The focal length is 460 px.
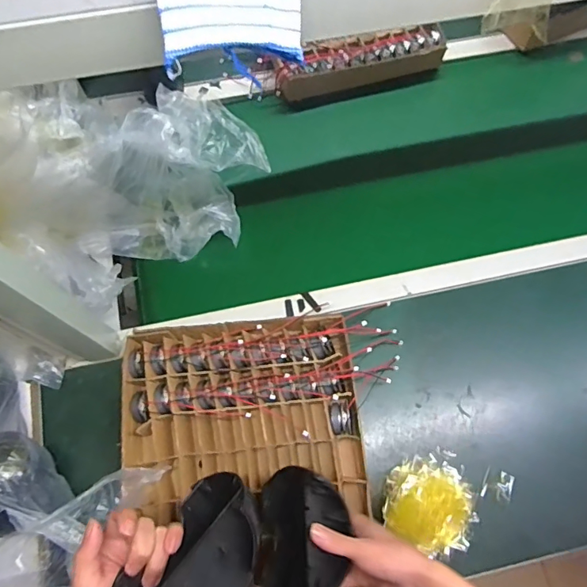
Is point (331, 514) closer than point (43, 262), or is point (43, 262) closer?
point (331, 514)

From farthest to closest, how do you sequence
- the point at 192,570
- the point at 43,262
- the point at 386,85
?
the point at 386,85
the point at 43,262
the point at 192,570

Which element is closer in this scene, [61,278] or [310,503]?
[310,503]

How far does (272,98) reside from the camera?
872mm

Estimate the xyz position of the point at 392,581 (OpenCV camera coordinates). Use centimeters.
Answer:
(9.6, 27.9, 42.6)

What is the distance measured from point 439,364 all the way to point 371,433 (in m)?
0.15

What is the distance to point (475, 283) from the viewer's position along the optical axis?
72.1cm

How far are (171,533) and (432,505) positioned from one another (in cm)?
32.1

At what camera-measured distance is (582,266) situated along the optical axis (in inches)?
28.87

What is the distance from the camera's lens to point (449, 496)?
55.4 centimetres

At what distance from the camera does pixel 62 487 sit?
1.860 ft

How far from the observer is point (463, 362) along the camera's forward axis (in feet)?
2.29

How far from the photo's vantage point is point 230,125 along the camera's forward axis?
33.13 inches

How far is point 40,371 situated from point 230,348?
0.28 m

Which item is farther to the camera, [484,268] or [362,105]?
[362,105]

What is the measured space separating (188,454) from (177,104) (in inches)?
22.11

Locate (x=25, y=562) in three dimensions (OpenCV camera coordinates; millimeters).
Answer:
(-344, 348, 577)

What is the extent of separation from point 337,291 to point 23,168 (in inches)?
19.46

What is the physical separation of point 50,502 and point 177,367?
0.22 meters

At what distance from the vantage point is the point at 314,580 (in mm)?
422

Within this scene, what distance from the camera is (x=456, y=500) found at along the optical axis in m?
0.56

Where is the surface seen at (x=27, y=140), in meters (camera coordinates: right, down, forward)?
(-0.376, -0.214, 0.674)

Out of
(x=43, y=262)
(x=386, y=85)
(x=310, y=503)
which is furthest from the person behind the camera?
(x=386, y=85)
